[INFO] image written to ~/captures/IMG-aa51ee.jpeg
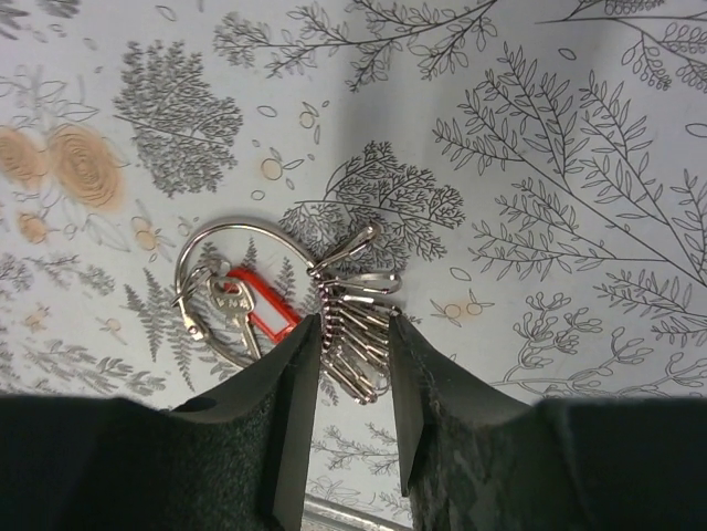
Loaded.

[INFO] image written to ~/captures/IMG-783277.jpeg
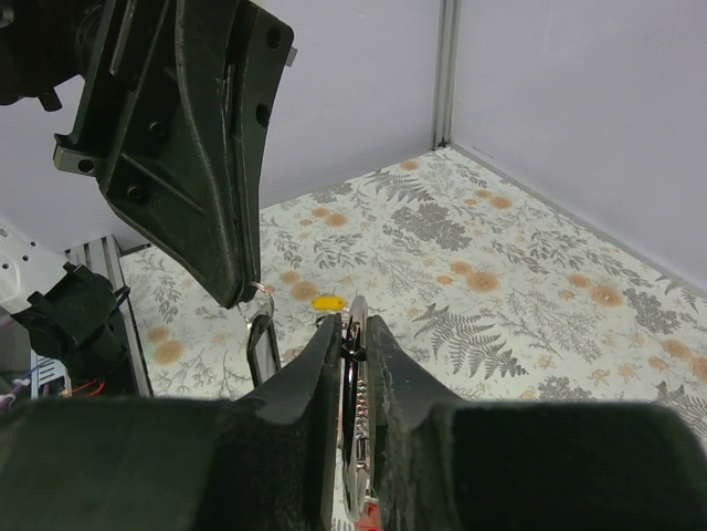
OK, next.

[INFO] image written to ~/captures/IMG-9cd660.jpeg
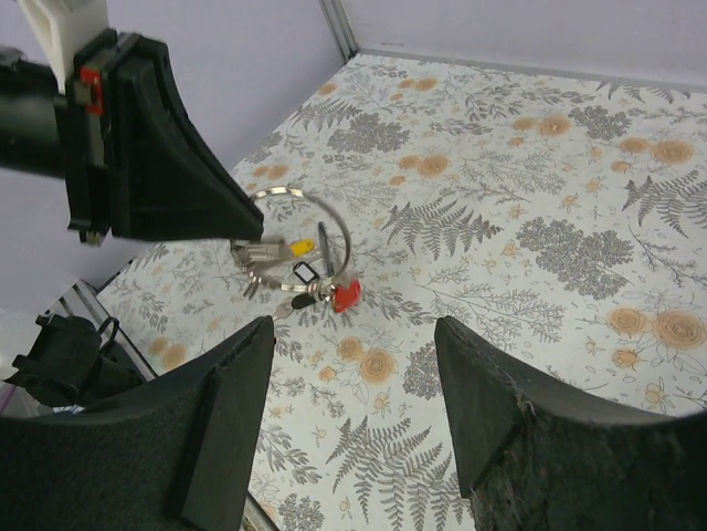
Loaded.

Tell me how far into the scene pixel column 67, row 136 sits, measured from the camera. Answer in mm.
197 mm
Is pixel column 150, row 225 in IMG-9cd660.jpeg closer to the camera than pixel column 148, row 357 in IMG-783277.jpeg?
yes
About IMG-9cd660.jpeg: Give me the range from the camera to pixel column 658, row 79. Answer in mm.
577 mm
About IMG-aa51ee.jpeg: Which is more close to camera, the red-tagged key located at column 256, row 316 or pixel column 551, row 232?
pixel column 551, row 232
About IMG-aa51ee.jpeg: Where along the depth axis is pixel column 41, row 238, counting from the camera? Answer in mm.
229 mm
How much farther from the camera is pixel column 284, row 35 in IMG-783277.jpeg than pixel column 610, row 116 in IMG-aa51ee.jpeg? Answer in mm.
49 mm
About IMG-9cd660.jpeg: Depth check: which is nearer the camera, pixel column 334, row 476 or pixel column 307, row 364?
pixel column 334, row 476
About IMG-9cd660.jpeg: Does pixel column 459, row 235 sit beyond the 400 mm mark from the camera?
yes
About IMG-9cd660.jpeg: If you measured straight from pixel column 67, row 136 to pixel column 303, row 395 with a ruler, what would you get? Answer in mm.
353 mm
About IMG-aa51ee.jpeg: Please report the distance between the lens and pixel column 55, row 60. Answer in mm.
182 mm
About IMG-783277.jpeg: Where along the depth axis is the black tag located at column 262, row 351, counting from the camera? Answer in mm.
165 mm
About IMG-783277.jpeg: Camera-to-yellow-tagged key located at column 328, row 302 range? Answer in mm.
617 mm
